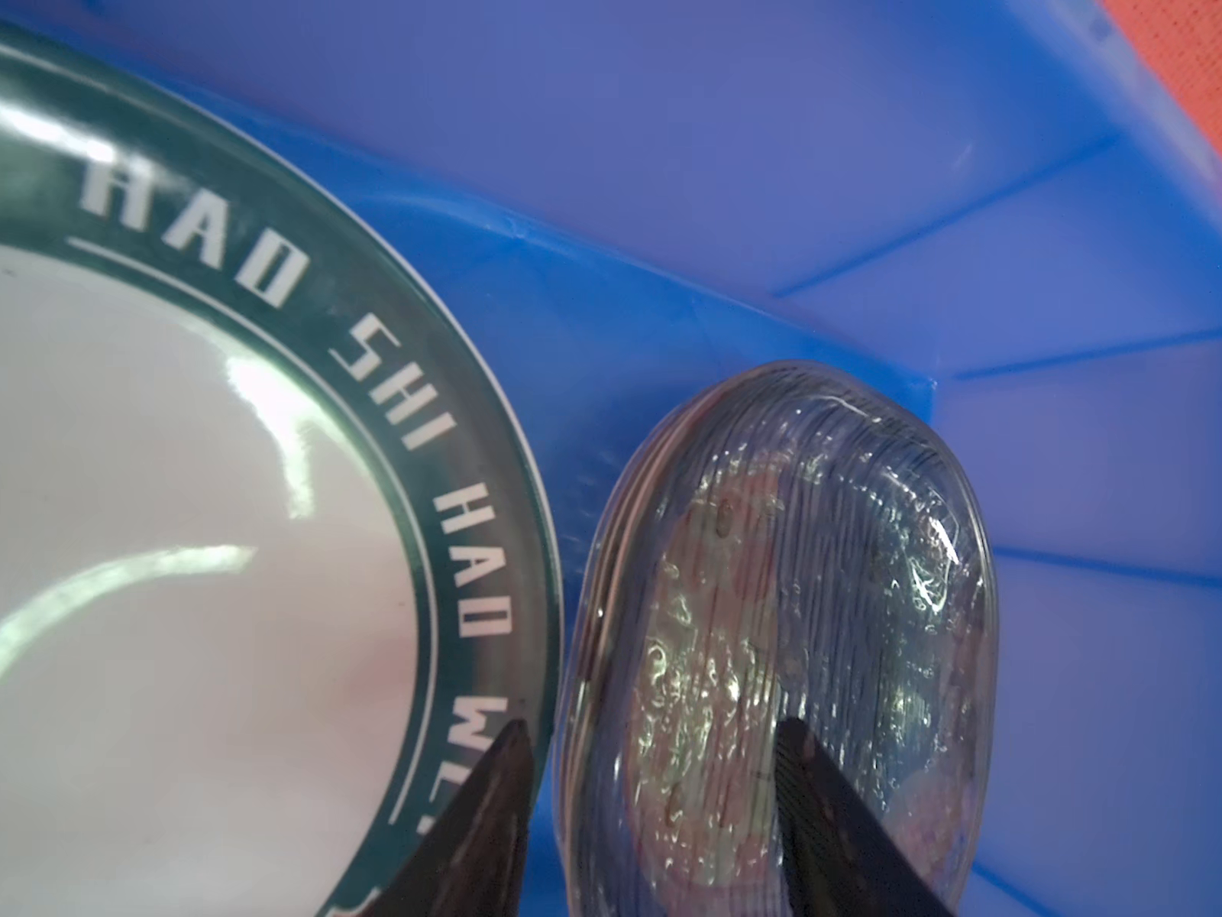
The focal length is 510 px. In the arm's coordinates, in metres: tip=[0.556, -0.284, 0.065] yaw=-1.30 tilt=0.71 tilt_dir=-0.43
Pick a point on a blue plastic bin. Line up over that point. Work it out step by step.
Blue plastic bin: at (680, 192)
Going straight down, the gripper lands at: (620, 715)
Gap right in the picture: about 0.008 m
Gap up in the picture: about 0.100 m
Picture right, in the arm's axes = (cos(yaw), sin(yaw)) = (cos(-1.30), sin(-1.30)) = (0.267, -0.964)
Picture up, in the arm's axes = (-sin(yaw), cos(yaw)) = (0.964, 0.267)
Move = gap right * picture right + gap up * picture up = 0.008 * (0.267, -0.964) + 0.100 * (0.964, 0.267) = (0.099, 0.019) m
New position = tip + move = (0.556, -0.284) + (0.099, 0.019) = (0.655, -0.265) m
Distance to move = sqrt(0.099^2 + 0.019^2) = 0.101 m
Lined up already (within 0.02 m)? 0.101 >= 0.02, so no
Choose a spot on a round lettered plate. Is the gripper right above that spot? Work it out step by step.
Round lettered plate: at (247, 578)
Going straight down, the gripper lands at: (620, 715)
Gap right in the picture: about -0.065 m
Gap up in the picture: about 0.030 m
Picture right, in the arm's axes = (cos(yaw), sin(yaw)) = (cos(-1.30), sin(-1.30)) = (0.267, -0.964)
Picture up, in the arm's axes = (-sin(yaw), cos(yaw)) = (0.964, 0.267)
Move = gap right * picture right + gap up * picture up = -0.065 * (0.267, -0.964) + 0.030 * (0.964, 0.267) = (0.012, 0.071) m
New position = tip + move = (0.556, -0.284) + (0.012, 0.071) = (0.568, -0.213) m
Distance to move = sqrt(0.012^2 + 0.071^2) = 0.072 m
Lined up (within 0.02 m)? 0.072 >= 0.02, so no
